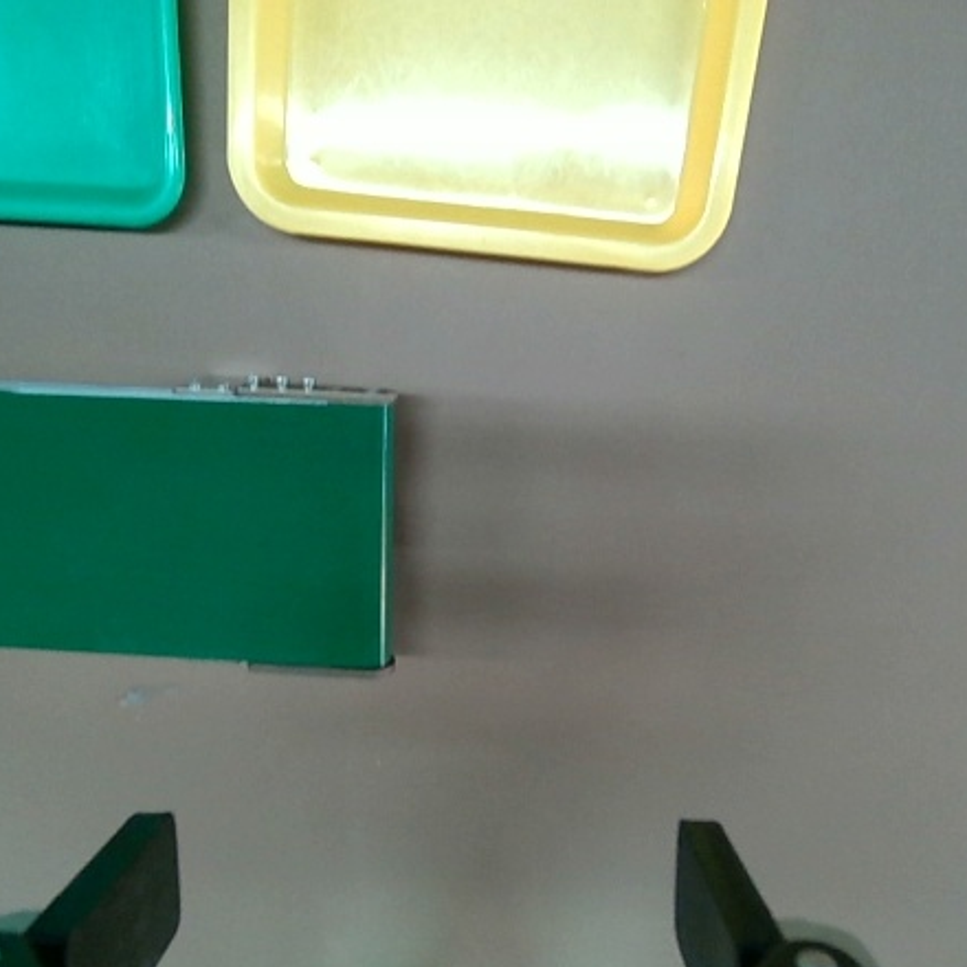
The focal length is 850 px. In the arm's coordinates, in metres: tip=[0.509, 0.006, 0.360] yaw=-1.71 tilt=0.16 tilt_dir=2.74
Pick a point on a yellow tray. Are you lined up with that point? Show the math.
Yellow tray: at (541, 130)
Where the gripper would land: (492, 469)
Gap right in the image ≈ 0.030 m
Gap up in the image ≈ 0.188 m
Image right, in the arm's axes = (cos(yaw), sin(yaw)) = (cos(-1.71), sin(-1.71)) = (-0.139, -0.990)
Image up, in the arm's axes = (-sin(yaw), cos(yaw)) = (0.990, -0.139)
Move = gap right × image right + gap up × image up = 0.030 × (-0.139, -0.990) + 0.188 × (0.990, -0.139) = (0.182, -0.056) m
New position = tip + move = (0.509, 0.006) + (0.182, -0.056) = (0.691, -0.050) m
Distance to move = √(0.182² + (-0.056)²) = 0.190 m
Lined up (within 0.02 m)? 0.190 ≥ 0.02, so no
